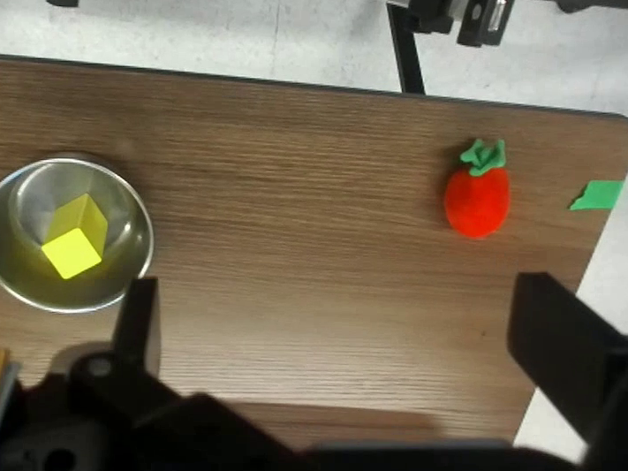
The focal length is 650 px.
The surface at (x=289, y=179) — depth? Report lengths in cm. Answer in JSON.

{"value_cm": 49.7}

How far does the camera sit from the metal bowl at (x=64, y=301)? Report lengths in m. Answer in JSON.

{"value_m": 0.480}

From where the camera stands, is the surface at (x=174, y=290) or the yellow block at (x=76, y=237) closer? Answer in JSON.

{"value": "yellow block at (x=76, y=237)"}

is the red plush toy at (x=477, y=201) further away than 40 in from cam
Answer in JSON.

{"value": false}

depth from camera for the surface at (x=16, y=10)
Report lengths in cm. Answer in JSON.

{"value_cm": 104.3}

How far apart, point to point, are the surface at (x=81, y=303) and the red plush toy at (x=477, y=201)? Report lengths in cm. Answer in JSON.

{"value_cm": 31.5}

